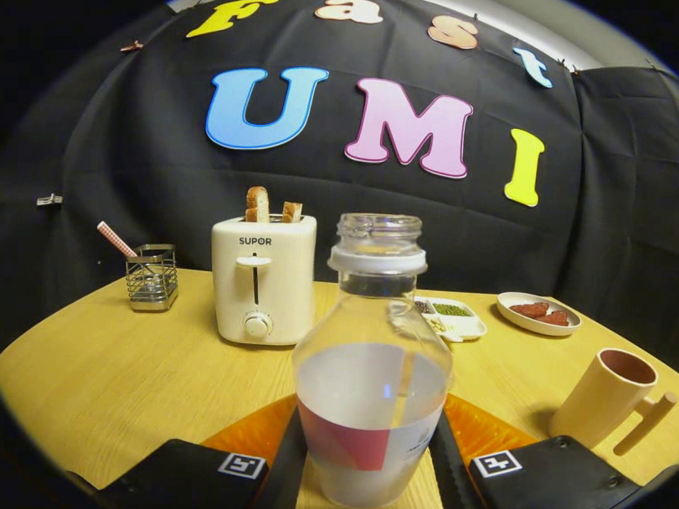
Question: What's the as-the-crow-flies distance from the orange coaster @ [492, 430] to the bottle @ [372, 388]? In m, please. Number only.
Answer: 0.058

Question: Estimate the camera's range to the spot at [509, 115]. In m, please. Number only.
Answer: 0.667

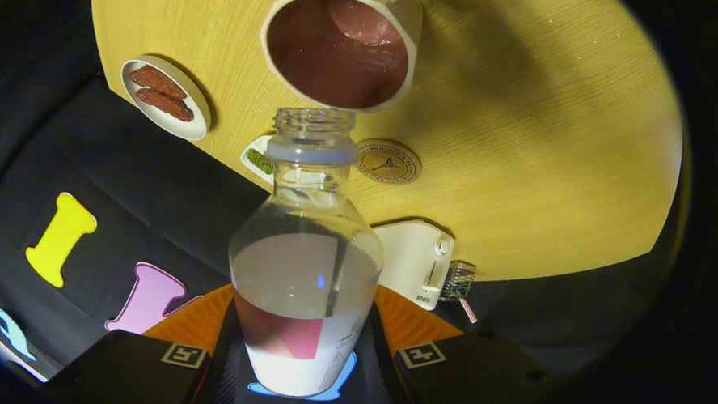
Question: What's the as-the-crow-flies distance from the uncapped bottle @ [305, 267] to the spot at [234, 111]? In m, please. Number only.
Answer: 0.360

Question: Estimate the camera's range to the coaster @ [390, 160]. In m, please. Number only.
Answer: 0.327

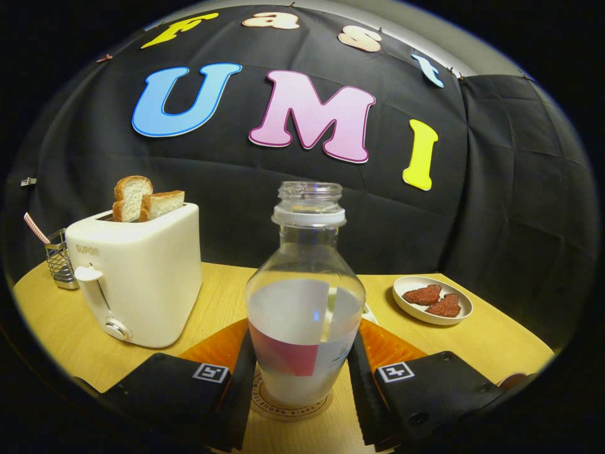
Question: What's the as-the-crow-flies distance from the spot at [333, 256] to the white toaster @ [140, 280]? In m, please. Number only.
Answer: 0.168

Question: Estimate the camera's range to the spot at [165, 318]. In m, please. Number only.
Answer: 0.161

